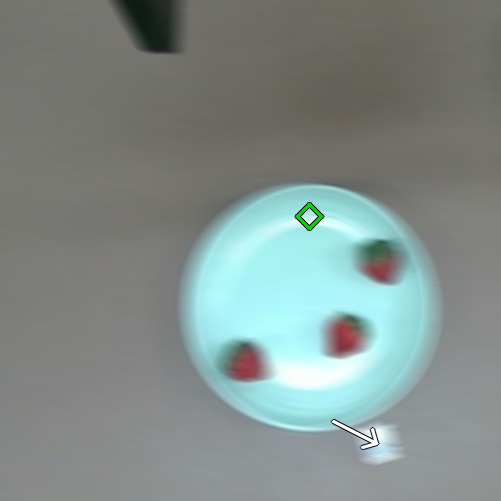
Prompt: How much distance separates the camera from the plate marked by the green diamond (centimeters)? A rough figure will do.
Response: 57 centimetres.

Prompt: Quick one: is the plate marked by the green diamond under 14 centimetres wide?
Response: No.

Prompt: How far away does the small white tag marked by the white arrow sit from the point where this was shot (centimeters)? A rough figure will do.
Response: 56 centimetres.

